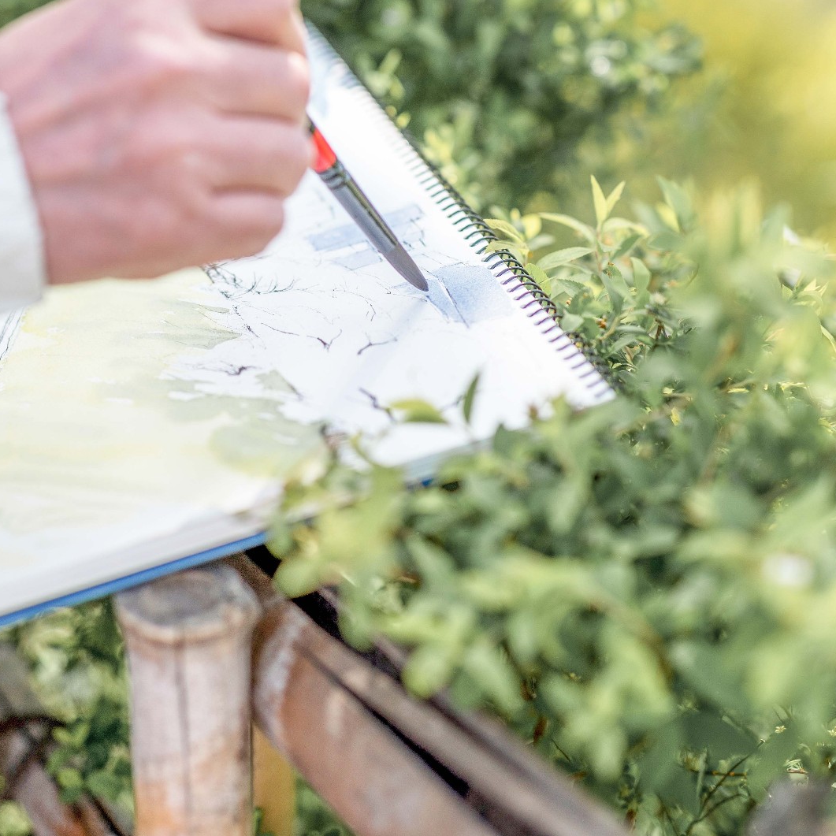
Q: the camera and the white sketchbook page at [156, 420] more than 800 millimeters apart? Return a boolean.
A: False
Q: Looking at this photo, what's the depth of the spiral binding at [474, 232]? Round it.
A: 47 centimeters
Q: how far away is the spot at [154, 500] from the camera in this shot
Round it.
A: 38 centimeters
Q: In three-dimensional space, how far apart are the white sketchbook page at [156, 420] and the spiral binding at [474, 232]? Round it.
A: 13 centimeters
